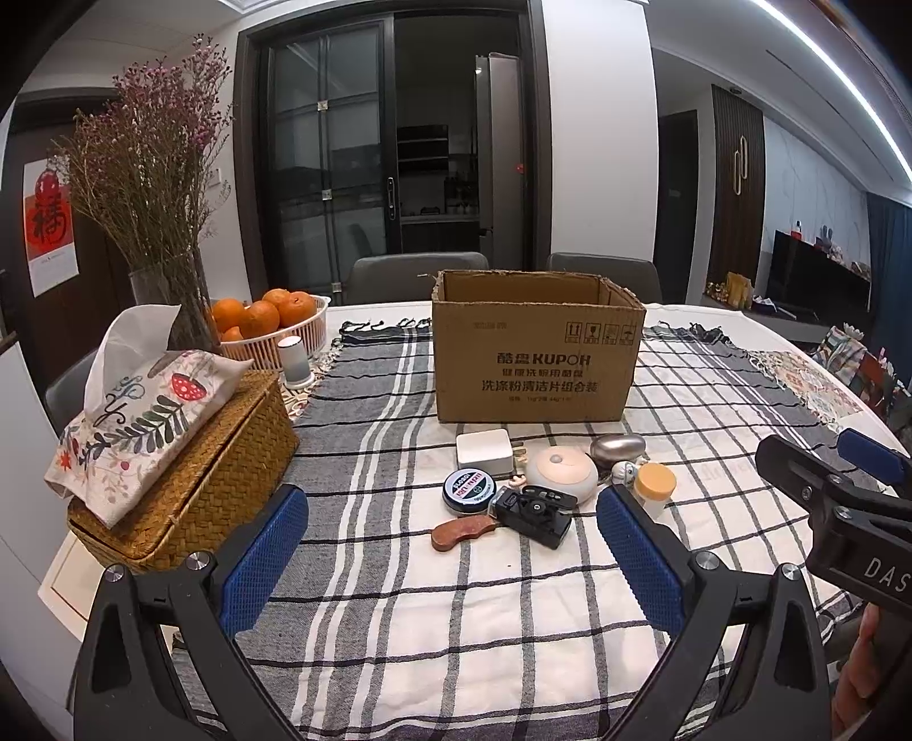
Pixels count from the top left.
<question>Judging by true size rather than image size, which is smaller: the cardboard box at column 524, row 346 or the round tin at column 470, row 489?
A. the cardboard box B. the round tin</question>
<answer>B. the round tin</answer>
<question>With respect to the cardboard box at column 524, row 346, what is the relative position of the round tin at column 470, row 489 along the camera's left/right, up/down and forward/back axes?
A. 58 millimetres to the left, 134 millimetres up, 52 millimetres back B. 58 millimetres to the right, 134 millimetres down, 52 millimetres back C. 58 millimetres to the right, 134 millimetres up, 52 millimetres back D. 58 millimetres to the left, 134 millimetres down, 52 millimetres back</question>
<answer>D. 58 millimetres to the left, 134 millimetres down, 52 millimetres back</answer>
